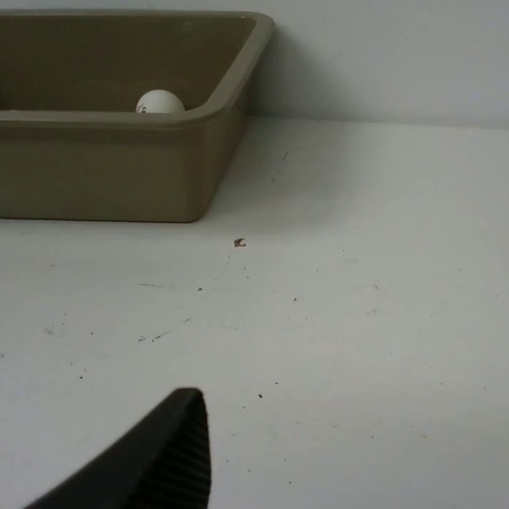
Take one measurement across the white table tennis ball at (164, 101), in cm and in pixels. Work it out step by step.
Actual span ≈ 3.5 cm
Endpoints: (138, 101), (181, 101)
Apparent span = 181 - 138 = 43 px
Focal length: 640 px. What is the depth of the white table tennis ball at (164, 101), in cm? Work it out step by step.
Depth = focal length · actual span / apparent span = 640 · 3.5 / 43 = 52.1 cm
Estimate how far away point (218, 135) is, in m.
0.432
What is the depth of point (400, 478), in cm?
27.7
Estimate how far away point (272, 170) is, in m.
0.513
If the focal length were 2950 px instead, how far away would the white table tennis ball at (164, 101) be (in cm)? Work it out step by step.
Depth = focal length · actual span / apparent span = 2950 · 3.5 / 43 = 240.1 cm
